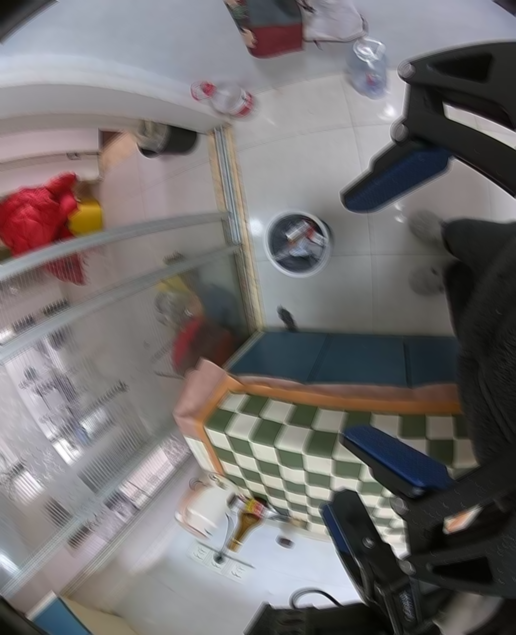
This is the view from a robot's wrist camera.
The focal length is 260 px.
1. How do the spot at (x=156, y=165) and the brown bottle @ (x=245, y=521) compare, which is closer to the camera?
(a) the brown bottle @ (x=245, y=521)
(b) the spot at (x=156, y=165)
a
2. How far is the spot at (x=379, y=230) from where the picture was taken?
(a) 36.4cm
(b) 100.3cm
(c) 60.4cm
b
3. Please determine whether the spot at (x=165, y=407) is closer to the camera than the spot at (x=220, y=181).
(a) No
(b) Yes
b
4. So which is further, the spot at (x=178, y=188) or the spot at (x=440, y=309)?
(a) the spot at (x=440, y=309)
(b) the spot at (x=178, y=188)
b
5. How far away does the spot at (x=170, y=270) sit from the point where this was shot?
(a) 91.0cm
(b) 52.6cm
a
